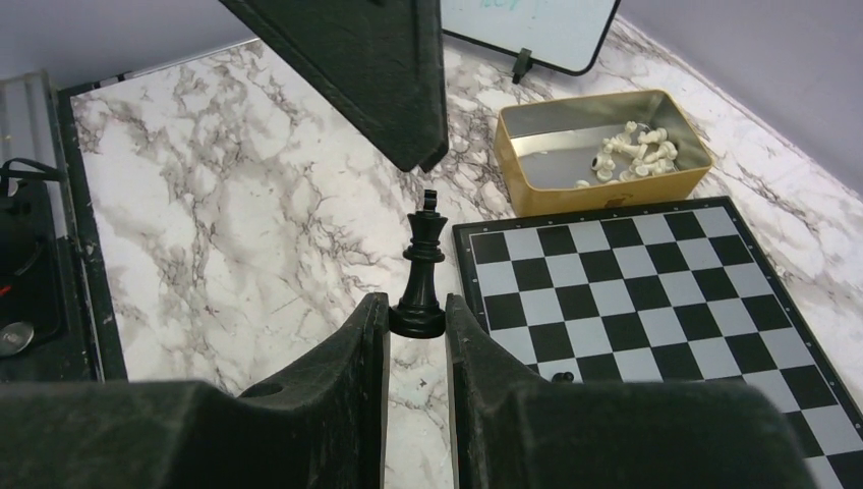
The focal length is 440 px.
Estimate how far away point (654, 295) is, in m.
0.383
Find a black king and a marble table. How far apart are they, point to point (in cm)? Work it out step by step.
Black king: pixel (423, 255), depth ≈ 13.8 cm
Marble table: pixel (254, 182), depth ≈ 46.7 cm
Offset across the image ≈ 19.9 cm
Depth offset = 46.7 - 13.8 = 32.9 cm
Straight-line distance = sqrt(offset across the image^2 + depth offset^2) = sqrt(19.9^2 + 32.9^2) = 38.5 cm
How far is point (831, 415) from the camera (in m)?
0.331
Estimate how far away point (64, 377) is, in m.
0.356
